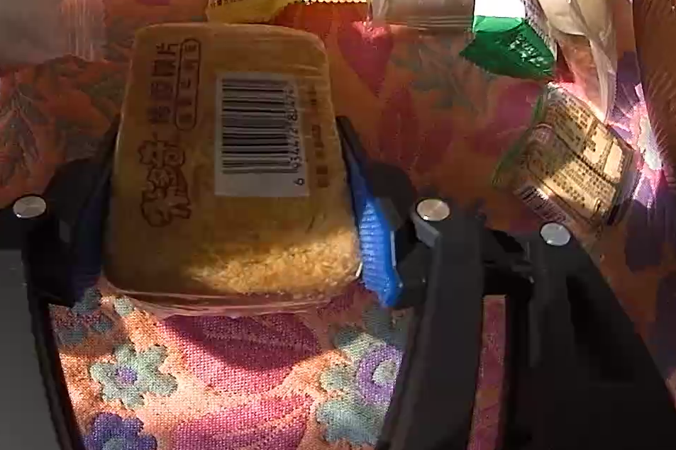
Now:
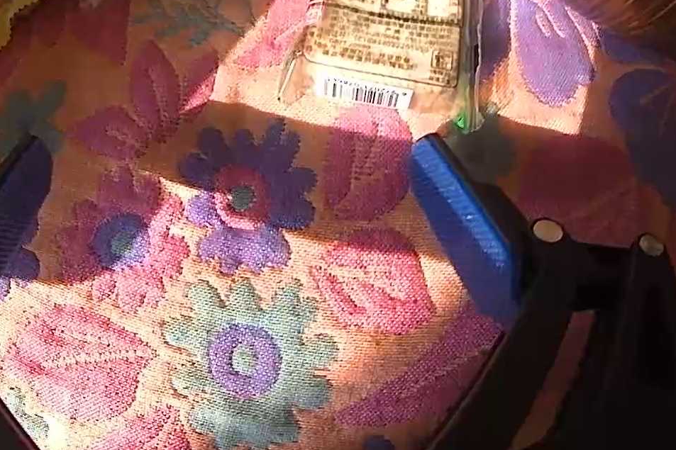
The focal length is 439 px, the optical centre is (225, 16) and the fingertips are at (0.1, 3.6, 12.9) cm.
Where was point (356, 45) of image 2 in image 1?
[559, 172]
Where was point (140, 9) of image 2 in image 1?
[401, 54]
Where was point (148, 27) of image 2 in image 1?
[405, 74]
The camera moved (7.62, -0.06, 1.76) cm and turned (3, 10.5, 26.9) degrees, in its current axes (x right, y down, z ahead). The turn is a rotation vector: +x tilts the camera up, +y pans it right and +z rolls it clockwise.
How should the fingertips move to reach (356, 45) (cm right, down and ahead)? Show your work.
Same point in image 1: (559, 172)
Lens distortion: too large to triangulate
Depth: about 12.1 cm
Right of the camera = (x - centre x) * depth / focal length = (356 - 225) * 12.1 / 439 = 3.6 cm
Down from the camera = (y - centre y) * depth / focal length = (45 - 16) * 12.1 / 439 = 0.8 cm
From the fingertips = (right, down, depth) - fingertips = (3.6, 0.8, 12.1) - (0.1, 3.6, 12.9) = (3.5, -2.8, -0.8) cm
Between the fingers? no
